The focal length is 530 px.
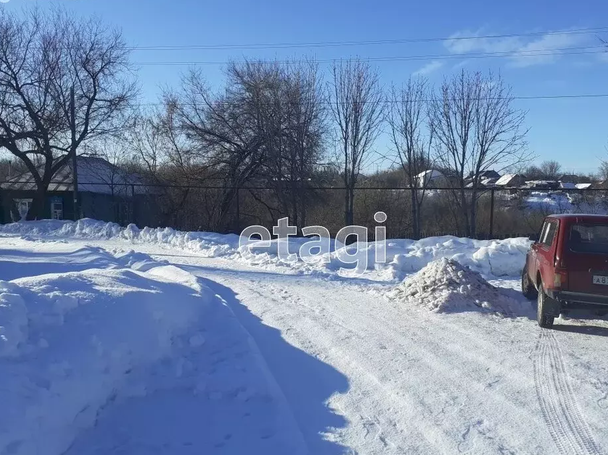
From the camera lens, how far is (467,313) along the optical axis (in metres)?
8.64

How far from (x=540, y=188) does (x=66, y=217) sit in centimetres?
2358

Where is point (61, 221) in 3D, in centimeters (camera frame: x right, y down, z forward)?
(-1082, -25, 2393)

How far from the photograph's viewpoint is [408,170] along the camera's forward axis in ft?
71.0

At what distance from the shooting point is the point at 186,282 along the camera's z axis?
10.1 meters

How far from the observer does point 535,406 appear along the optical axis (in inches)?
194

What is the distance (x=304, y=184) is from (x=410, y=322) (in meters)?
14.1

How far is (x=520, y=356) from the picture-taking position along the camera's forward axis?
648 centimetres

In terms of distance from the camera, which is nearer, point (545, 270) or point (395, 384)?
point (395, 384)

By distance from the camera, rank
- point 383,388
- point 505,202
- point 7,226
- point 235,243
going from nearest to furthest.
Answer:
point 383,388, point 235,243, point 505,202, point 7,226

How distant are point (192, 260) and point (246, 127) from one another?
35.3 ft

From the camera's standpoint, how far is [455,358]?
638cm

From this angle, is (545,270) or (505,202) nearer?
(545,270)

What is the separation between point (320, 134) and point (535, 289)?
1350 centimetres

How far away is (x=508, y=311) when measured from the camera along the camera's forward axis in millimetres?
8828

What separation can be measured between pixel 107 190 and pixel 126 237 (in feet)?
37.0

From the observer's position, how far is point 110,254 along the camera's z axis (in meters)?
14.9

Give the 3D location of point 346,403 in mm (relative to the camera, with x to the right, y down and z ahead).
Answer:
(401, 1674, 5036)

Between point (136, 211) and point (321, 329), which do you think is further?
point (136, 211)

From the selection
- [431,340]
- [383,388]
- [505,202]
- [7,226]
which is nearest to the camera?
[383,388]

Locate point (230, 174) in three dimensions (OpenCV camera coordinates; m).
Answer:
(-3.41, -2.46, 24.73)

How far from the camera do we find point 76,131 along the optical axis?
27.2 metres

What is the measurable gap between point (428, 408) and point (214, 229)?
17900 millimetres
